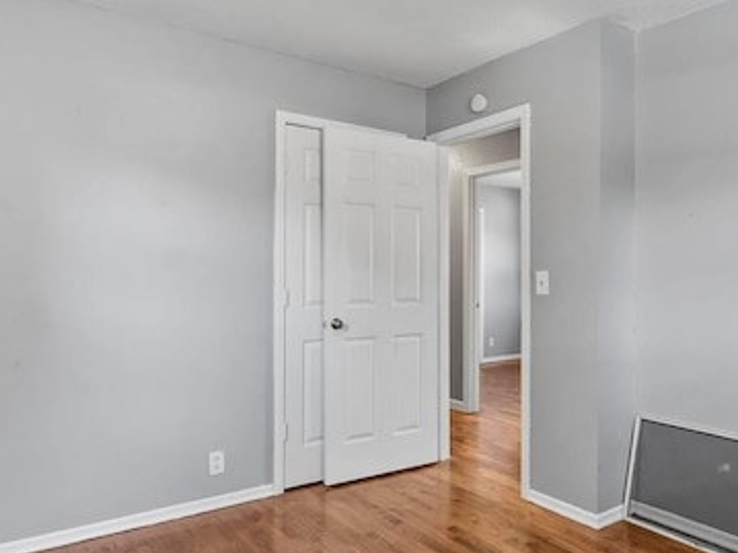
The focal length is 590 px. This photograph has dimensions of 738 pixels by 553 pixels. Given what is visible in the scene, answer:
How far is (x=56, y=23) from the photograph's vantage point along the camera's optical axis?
3001mm

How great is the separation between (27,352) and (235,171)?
1322 millimetres

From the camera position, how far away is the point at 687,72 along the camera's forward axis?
2773 mm

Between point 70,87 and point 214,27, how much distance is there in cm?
76

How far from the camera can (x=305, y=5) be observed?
2923 mm

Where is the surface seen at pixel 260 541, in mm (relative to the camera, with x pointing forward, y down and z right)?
(2921, 1254, -493)

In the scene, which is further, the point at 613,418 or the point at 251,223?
the point at 251,223

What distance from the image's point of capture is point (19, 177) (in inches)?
115

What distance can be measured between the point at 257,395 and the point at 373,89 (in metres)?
2.06

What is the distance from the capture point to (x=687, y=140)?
2.77 meters

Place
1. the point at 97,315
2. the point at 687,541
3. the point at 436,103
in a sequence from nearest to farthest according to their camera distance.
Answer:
the point at 687,541 < the point at 97,315 < the point at 436,103

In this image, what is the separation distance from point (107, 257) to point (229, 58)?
1.26m

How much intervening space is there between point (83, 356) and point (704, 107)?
10.6ft

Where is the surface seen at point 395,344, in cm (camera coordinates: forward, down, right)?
(383, 43, 19)

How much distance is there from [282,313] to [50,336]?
3.68 ft

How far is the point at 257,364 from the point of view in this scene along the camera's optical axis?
3.50 m

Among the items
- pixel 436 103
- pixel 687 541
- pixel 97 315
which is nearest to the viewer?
pixel 687 541

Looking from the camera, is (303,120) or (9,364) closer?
(9,364)

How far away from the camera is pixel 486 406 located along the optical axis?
5.63 meters

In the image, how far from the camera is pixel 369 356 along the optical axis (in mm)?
3738

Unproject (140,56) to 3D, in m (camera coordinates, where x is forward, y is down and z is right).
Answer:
(3.19, -1.11, -1.12)

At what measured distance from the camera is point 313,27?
10.5ft
